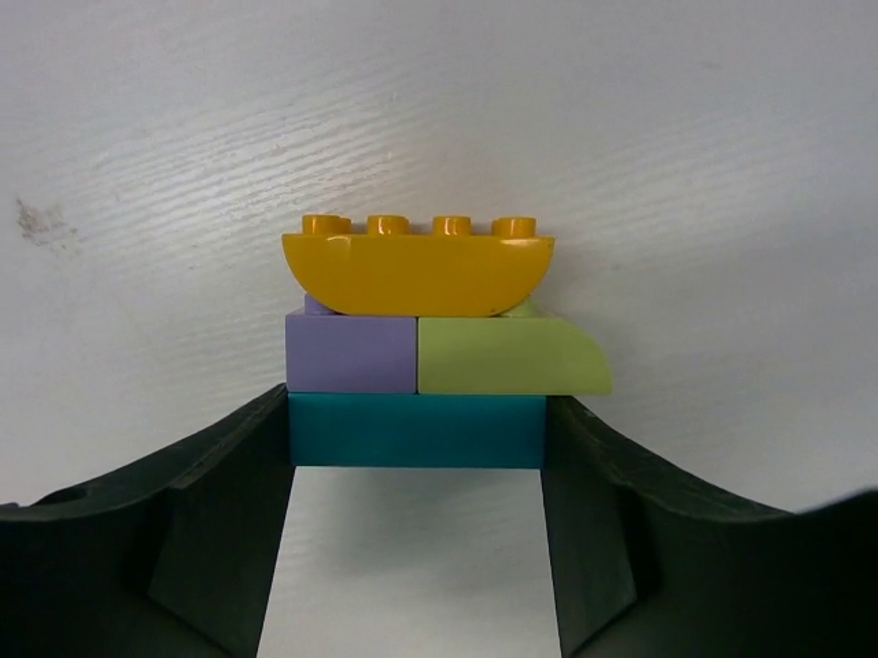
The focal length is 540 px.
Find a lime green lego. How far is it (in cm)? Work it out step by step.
Location: (519, 352)
Edge pixels: (419, 348), (600, 348)
Size in pixels = 600 − 419 = 181 px
Physical size ≈ 4.3 cm
Depth = focal length × physical size ÷ size in pixels = 540 × 4.3 ÷ 181 = 12.8 cm
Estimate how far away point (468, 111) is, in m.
0.149
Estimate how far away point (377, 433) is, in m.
0.130
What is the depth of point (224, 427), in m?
0.111
